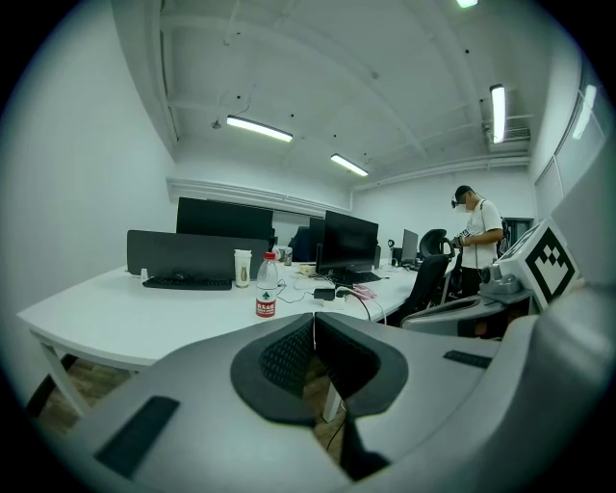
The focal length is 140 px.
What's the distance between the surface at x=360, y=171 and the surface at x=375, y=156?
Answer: 2.3 feet
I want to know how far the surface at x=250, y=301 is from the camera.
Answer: 1.9 feet
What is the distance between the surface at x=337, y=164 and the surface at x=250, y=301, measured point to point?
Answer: 13.9 feet
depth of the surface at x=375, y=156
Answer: 10.6 feet
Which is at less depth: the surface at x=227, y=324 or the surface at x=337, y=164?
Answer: The surface at x=227, y=324
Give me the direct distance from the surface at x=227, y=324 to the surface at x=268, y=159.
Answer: 12.5 feet
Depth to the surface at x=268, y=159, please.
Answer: 10.7 feet
